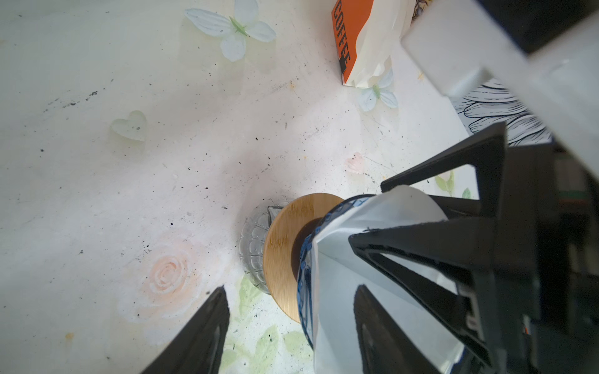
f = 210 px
The gap from the gripper tips to the round wooden collar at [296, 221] is around 8cm.
